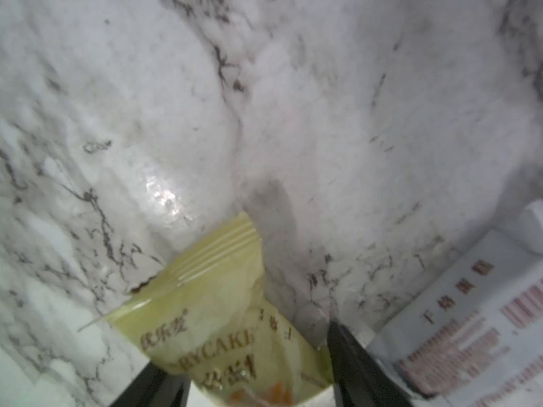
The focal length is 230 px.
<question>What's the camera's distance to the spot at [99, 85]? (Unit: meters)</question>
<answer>0.07</answer>
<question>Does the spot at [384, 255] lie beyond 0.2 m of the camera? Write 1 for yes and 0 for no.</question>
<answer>0</answer>
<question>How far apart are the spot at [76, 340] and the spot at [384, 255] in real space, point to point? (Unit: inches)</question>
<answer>5</answer>
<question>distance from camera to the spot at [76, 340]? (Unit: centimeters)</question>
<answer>9</answer>
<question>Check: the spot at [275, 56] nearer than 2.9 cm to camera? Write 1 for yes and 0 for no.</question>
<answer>0</answer>
